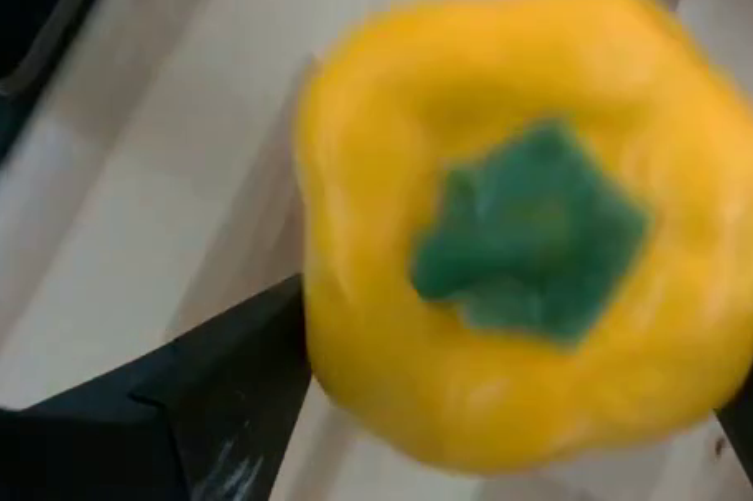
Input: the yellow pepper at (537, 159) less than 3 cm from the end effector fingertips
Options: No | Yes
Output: No
